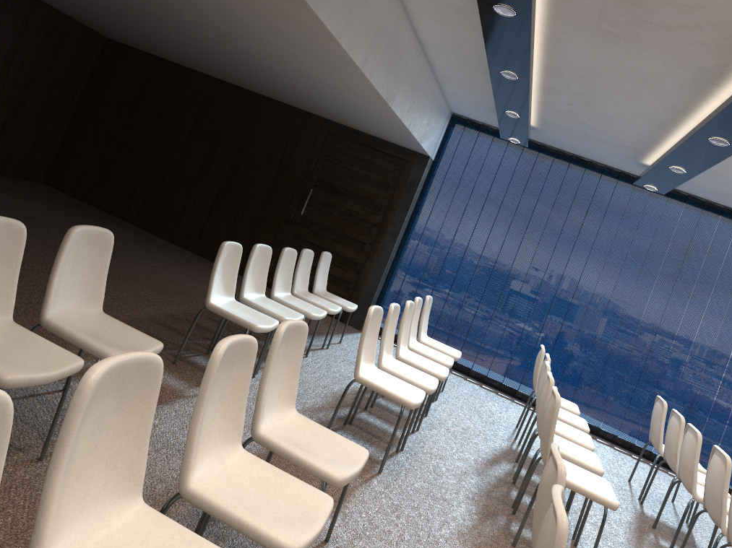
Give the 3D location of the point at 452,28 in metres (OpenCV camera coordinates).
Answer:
(0.72, -2.02, 5.00)

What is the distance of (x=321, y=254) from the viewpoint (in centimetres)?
688

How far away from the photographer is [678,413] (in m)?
5.56

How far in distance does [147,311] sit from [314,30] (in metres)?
2.84

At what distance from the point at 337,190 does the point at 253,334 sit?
304 centimetres

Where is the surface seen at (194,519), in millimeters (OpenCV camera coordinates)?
(-729, 1025, 2872)

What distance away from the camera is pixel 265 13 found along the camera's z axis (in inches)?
159

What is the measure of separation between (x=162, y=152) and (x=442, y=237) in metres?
4.28

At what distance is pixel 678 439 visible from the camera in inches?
217

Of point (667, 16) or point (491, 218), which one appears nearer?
point (667, 16)

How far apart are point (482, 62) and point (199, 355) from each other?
11.5ft

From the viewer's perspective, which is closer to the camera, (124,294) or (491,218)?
(124,294)

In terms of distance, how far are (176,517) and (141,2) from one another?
4.46 metres

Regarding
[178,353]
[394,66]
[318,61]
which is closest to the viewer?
[178,353]

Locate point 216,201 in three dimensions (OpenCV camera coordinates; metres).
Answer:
(-2.13, -1.04, 8.95)

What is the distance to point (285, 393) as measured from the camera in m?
3.08

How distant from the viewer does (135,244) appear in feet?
26.2

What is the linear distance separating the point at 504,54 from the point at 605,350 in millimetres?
4725

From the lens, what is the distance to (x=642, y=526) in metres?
5.35

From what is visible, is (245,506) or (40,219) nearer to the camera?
(245,506)

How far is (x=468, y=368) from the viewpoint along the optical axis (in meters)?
8.36

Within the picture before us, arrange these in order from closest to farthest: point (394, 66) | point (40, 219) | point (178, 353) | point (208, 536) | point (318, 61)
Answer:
point (208, 536) → point (178, 353) → point (318, 61) → point (394, 66) → point (40, 219)

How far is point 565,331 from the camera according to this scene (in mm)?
8054
